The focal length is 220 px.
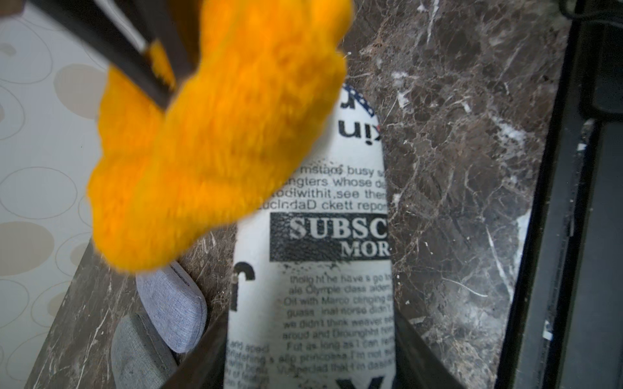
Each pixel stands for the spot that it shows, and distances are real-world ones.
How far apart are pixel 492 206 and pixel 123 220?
0.221 meters

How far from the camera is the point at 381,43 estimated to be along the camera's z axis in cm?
24.9

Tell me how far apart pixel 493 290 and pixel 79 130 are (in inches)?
29.35

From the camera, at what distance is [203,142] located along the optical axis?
57mm

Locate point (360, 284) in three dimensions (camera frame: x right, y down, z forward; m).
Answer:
(0.018, 0.030, 0.077)

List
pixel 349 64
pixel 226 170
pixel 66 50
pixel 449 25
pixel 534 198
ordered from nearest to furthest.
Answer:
pixel 226 170, pixel 534 198, pixel 449 25, pixel 349 64, pixel 66 50

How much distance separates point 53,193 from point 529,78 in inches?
31.17

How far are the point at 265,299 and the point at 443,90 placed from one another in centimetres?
22.5

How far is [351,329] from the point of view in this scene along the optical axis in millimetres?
73

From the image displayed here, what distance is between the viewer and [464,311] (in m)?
0.154

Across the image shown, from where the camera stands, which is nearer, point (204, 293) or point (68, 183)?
point (204, 293)

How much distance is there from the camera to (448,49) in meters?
0.209

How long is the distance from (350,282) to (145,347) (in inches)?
12.50

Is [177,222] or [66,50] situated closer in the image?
[177,222]

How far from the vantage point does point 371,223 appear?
0.270 feet

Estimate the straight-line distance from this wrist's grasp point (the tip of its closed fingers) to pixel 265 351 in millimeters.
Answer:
29

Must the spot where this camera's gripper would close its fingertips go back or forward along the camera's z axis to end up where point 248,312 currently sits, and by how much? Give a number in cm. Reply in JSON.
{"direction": "back", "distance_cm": 2.2}

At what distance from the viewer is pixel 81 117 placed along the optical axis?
482mm

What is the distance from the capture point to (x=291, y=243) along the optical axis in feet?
0.250

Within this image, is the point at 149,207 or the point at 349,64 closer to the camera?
the point at 149,207

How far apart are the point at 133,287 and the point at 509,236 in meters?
0.496

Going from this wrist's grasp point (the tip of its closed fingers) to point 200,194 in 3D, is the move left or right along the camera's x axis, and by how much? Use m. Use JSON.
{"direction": "left", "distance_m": 0.033}

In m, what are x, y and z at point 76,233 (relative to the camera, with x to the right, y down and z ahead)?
(-0.547, 0.087, 0.511)

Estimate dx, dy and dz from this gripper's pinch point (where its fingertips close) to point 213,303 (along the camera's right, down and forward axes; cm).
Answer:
(-11.8, 7.6, 17.3)

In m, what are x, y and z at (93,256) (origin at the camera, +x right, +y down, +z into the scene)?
(-0.462, 0.127, 0.467)

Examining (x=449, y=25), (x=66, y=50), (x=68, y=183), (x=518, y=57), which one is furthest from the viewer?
(x=68, y=183)

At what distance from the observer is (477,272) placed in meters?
0.156
